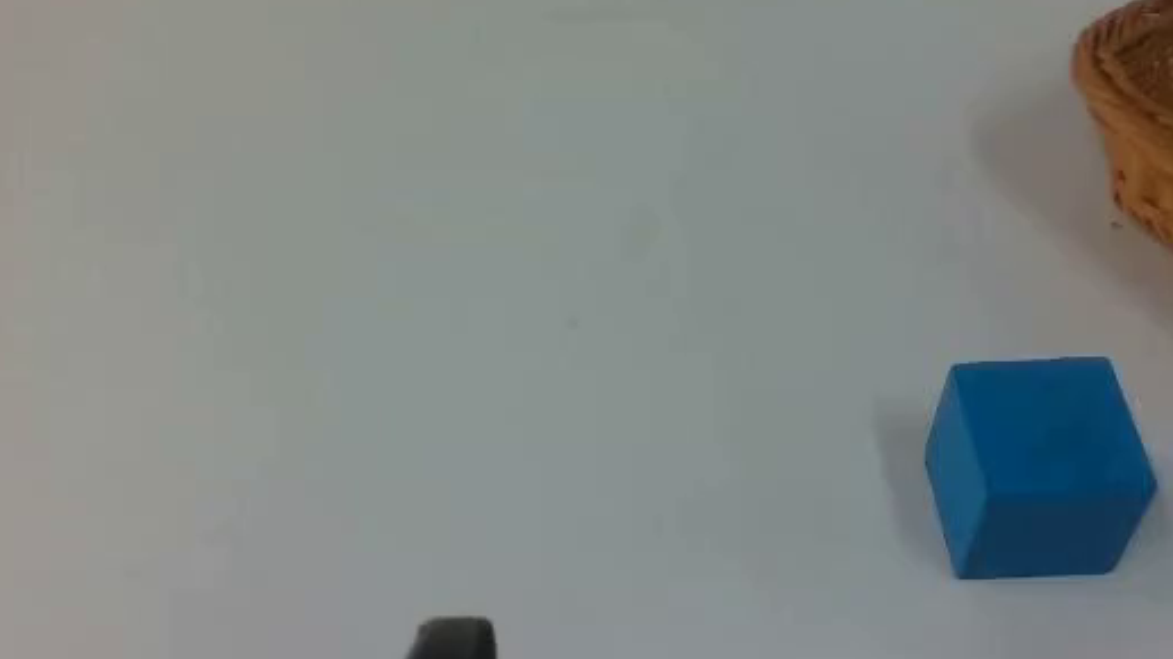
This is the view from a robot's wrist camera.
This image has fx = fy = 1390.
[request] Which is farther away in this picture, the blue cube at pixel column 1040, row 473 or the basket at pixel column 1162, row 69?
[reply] Given the blue cube at pixel column 1040, row 473 and the basket at pixel column 1162, row 69, the farther one from the lens is the basket.
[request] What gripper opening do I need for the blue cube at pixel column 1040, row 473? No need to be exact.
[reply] The breadth of the blue cube at pixel column 1040, row 473 is about 7 centimetres.
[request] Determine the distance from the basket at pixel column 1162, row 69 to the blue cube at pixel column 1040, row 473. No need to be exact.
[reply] The basket at pixel column 1162, row 69 and the blue cube at pixel column 1040, row 473 are 20 centimetres apart.
